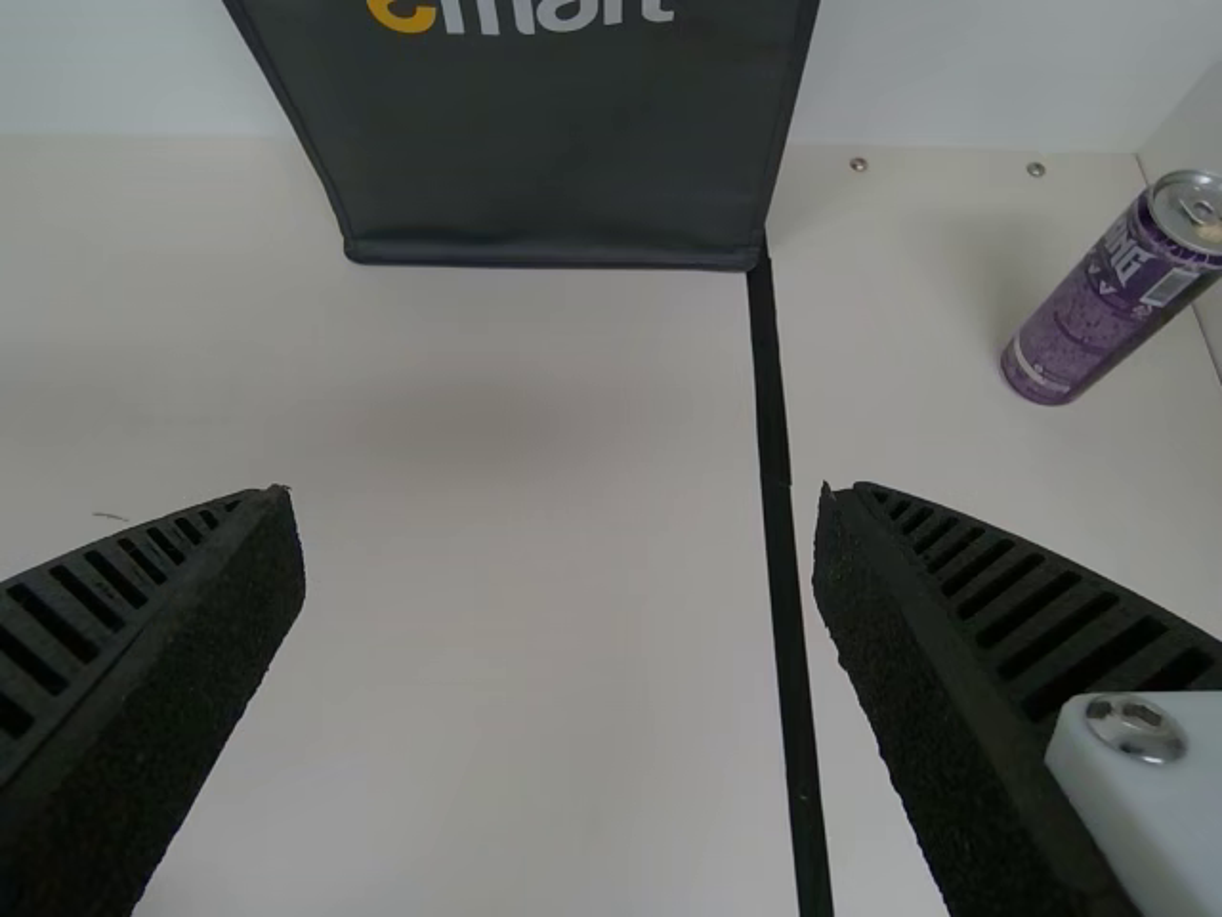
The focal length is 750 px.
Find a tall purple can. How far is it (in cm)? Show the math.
Pixel: (1098, 318)
Edges: (1090, 250), (1156, 330)
Size in the image = √((1156 - 1090)² + (330 - 250)²) = 104 px
Physical size ≈ 5.7 cm
Depth = focal length × physical size / size in the image = 750 × 5.7 / 104 = 41.1 cm
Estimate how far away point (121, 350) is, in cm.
50.9
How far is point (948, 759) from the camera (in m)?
0.073
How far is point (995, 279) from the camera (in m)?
0.542
